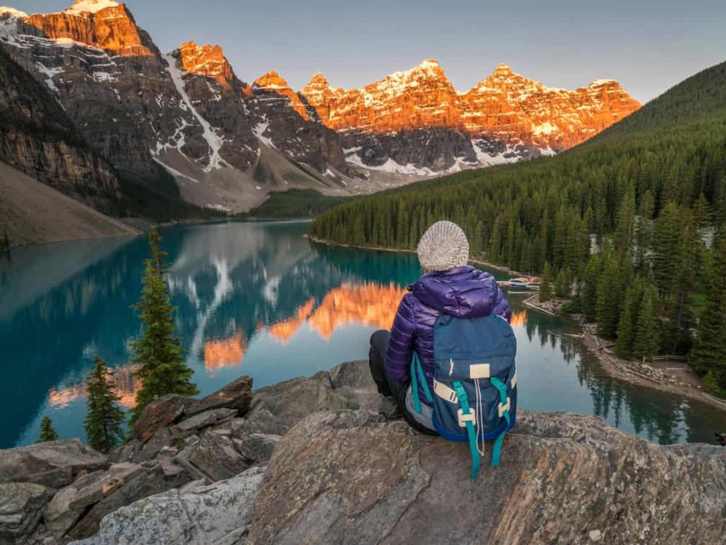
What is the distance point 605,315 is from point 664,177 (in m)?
48.5

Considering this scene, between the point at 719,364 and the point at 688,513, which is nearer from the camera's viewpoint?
the point at 688,513

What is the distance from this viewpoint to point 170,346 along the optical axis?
1945 cm

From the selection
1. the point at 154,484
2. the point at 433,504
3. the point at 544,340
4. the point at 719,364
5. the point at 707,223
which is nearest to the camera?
the point at 433,504

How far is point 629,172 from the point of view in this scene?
2994 inches

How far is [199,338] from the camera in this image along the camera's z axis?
135 ft

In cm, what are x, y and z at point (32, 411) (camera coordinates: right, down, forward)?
(-2208, 933, 2667)

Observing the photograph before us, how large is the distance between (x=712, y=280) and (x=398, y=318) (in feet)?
110

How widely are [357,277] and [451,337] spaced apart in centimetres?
6826

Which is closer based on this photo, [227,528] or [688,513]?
[688,513]

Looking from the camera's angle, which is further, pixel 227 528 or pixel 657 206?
pixel 657 206

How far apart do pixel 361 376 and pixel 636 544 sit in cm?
1565

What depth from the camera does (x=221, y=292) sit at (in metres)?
61.0

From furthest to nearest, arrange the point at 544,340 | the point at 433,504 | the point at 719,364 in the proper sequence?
the point at 544,340 > the point at 719,364 > the point at 433,504

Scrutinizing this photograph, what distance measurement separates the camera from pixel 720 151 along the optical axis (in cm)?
6792

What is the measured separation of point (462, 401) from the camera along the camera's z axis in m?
3.85

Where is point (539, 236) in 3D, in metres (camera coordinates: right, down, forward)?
(31.46, -6.42, 72.45)

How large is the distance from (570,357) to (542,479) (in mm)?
35001

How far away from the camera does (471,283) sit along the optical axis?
3976 mm

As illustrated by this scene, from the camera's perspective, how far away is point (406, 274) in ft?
239

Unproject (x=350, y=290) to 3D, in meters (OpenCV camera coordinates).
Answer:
(-1.95, 2.79, 63.32)

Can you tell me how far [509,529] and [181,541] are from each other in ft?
12.8

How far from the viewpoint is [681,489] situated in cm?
438
